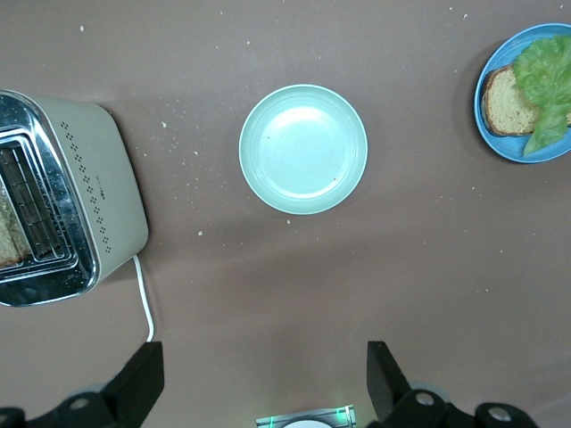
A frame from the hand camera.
With x right, y up, z forward as the camera axes, give the position of the toaster relative to the gripper's fingertips in centimeters. Answer: (-23.6, 7.7, 23.1)
